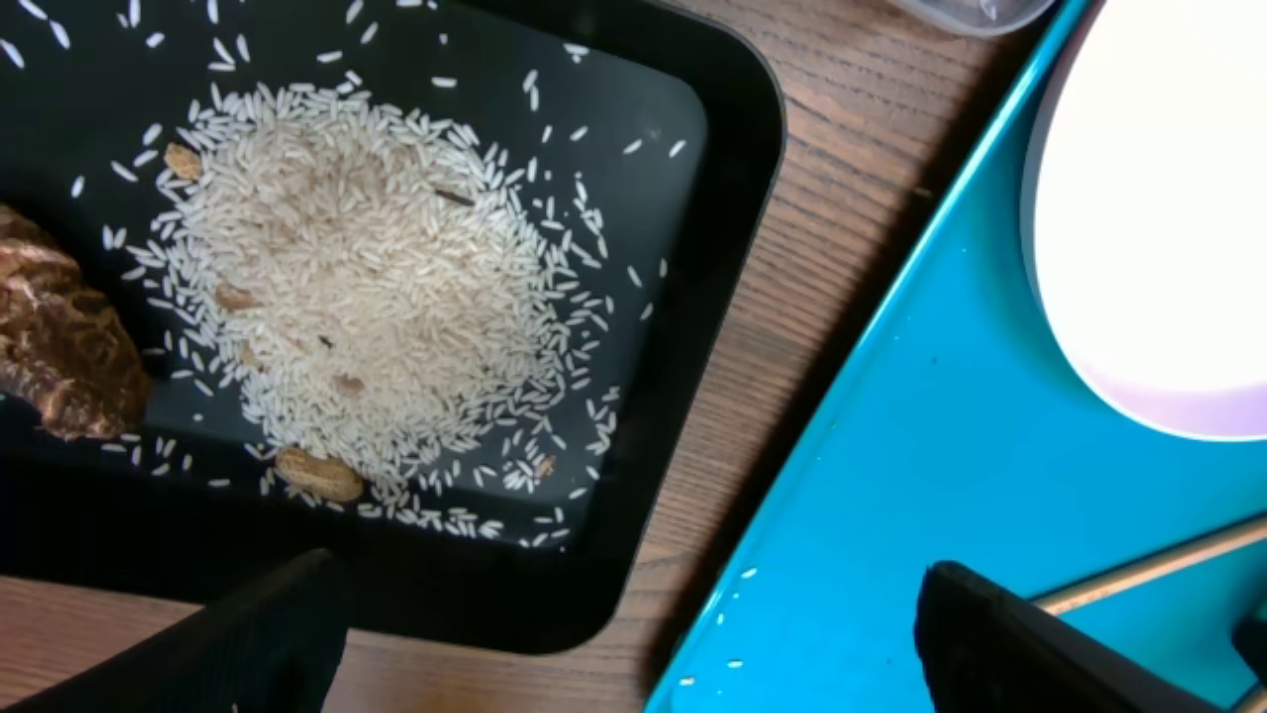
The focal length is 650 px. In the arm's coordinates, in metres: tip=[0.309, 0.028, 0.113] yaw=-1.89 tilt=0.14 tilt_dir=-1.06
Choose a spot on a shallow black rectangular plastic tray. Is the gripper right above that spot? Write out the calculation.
Shallow black rectangular plastic tray: pixel (107, 527)
Going straight down, the gripper lands at: (598, 338)
Offset right in the image ≈ -0.154 m
Offset up in the image ≈ -0.055 m
Image right, in the arm's axes = (cos(yaw), sin(yaw)) = (cos(-1.89), sin(-1.89)) = (-0.314, -0.949)
Image up, in the arm's axes = (-sin(yaw), cos(yaw)) = (0.949, -0.314)
Move = offset right × image right + offset up × image up = -0.154 × (-0.314, -0.949) + (-0.055) × (0.949, -0.314) = (-0.004, 0.163) m
Goal = tip + move = (0.309, 0.028) + (-0.004, 0.163) = (0.305, 0.191) m
Distance to move = √((-0.004)² + 0.163²) = 0.163 m
Lined up (within 0.02 m)? 0.163 ≥ 0.02, so no
